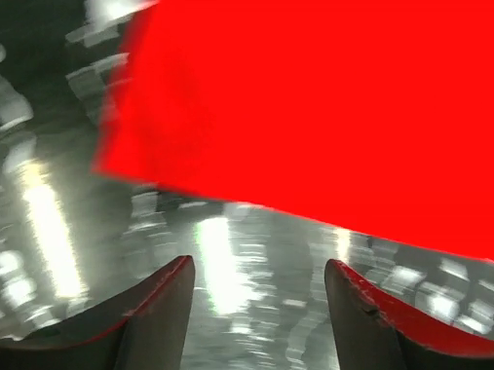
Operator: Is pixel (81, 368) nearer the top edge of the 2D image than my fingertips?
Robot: no
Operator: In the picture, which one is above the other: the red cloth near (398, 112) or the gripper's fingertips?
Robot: the red cloth near (398, 112)
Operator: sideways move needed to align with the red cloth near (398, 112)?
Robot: right by 0.078 m
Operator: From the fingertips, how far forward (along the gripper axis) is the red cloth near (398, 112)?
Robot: roughly 0.106 m
